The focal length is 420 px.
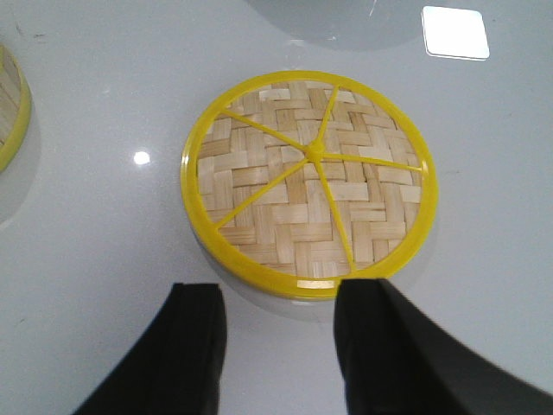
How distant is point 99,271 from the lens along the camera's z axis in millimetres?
336

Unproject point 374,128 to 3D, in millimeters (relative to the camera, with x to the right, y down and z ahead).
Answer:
(91, -62, 383)

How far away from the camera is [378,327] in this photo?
9.2 centimetres

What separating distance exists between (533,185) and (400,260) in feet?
0.551

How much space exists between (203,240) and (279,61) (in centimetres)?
21.6

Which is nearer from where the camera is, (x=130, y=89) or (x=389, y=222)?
(x=389, y=222)

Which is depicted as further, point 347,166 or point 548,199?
point 548,199

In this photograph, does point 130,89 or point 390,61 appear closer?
point 130,89

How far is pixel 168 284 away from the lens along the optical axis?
336 millimetres

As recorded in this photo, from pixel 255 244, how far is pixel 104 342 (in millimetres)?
131

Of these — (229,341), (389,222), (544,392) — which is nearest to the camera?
(544,392)

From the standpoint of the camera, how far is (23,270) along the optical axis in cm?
33.2

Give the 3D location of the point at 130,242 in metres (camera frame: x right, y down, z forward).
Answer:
(-0.116, 0.037, 0.348)

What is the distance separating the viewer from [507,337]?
1.113 feet

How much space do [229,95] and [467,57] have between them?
0.270 meters

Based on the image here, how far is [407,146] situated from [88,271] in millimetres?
289

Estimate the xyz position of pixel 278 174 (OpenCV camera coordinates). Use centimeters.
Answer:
(0.4, -1.9, 34.6)

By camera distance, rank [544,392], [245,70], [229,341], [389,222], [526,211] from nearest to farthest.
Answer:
[544,392] < [229,341] < [389,222] < [526,211] < [245,70]

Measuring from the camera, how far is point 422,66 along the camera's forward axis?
1.503 ft

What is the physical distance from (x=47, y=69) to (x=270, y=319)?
0.321 meters

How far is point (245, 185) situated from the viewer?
346 mm

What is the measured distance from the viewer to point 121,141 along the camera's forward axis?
389 mm

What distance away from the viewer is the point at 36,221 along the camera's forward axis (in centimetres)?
35.0
